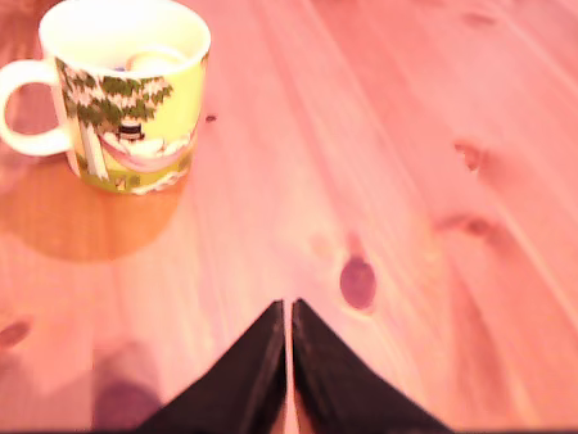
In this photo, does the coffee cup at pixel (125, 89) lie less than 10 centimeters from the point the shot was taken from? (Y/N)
N
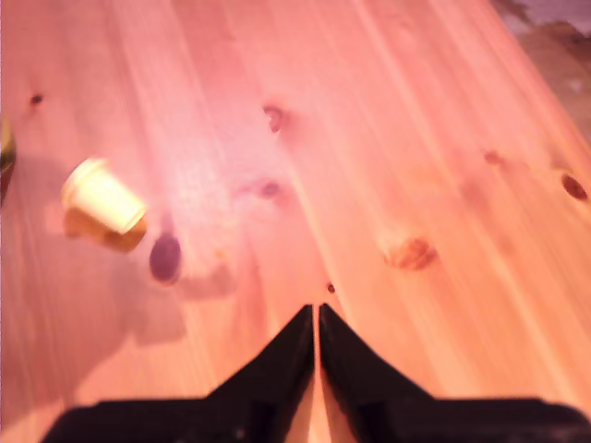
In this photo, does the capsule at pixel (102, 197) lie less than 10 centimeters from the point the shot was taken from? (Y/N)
N
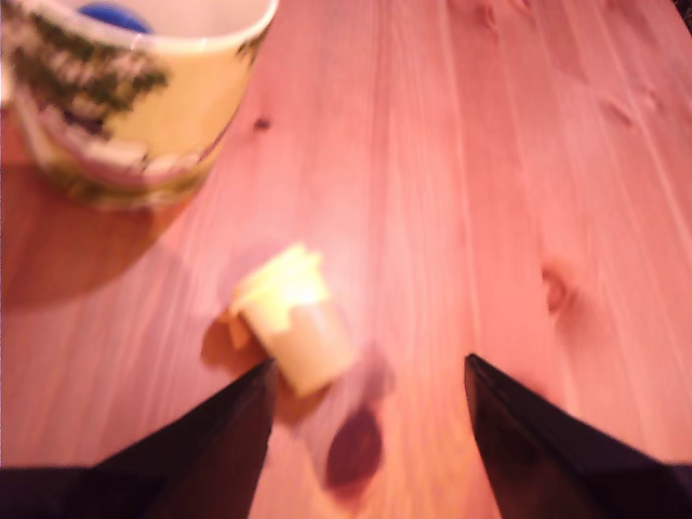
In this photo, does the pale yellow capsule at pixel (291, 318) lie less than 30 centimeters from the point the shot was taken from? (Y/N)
Y
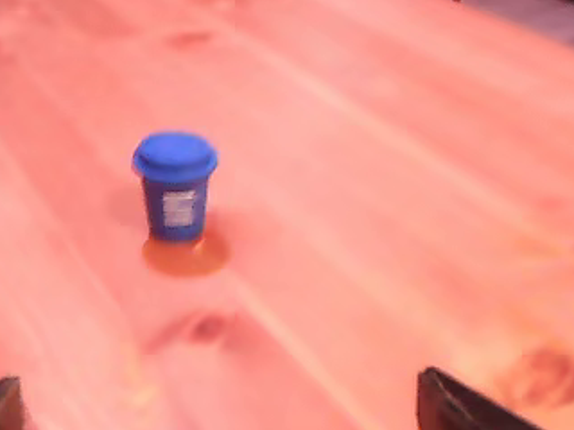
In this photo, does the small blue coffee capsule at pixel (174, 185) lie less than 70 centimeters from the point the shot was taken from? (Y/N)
Y
